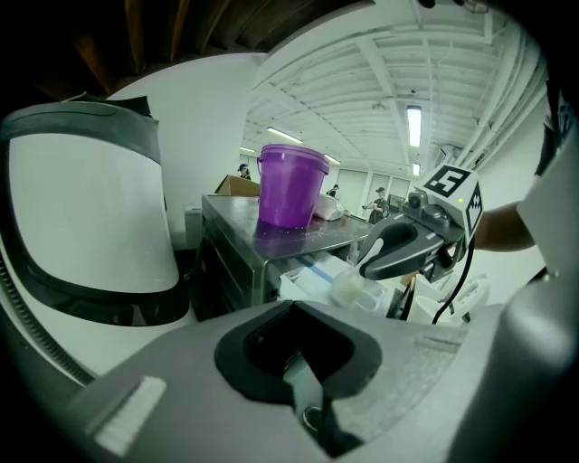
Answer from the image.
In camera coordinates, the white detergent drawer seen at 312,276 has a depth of 9.1 inches.
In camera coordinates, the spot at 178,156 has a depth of 37.6 inches.
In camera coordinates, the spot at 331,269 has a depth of 10.2 inches.
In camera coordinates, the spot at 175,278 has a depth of 10.6 inches.
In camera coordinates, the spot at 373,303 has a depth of 7.2 inches.
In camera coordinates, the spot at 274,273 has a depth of 7.3 inches.
